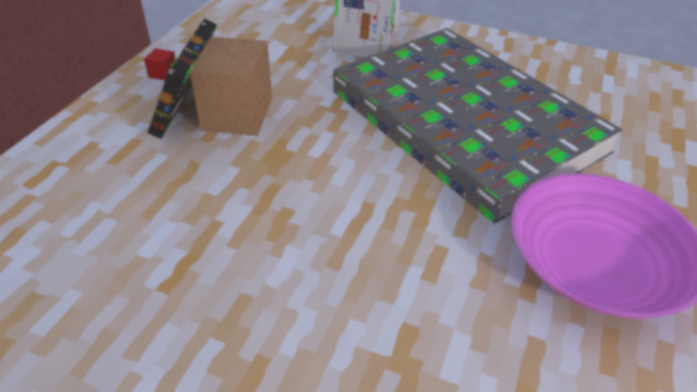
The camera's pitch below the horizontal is 44 degrees.
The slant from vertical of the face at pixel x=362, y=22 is 10 degrees.
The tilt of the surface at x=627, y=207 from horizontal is 46 degrees.
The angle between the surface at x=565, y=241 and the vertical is 90 degrees.
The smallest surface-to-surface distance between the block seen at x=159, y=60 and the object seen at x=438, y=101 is 0.18m.
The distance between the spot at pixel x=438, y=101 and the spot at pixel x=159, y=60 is 0.30m.
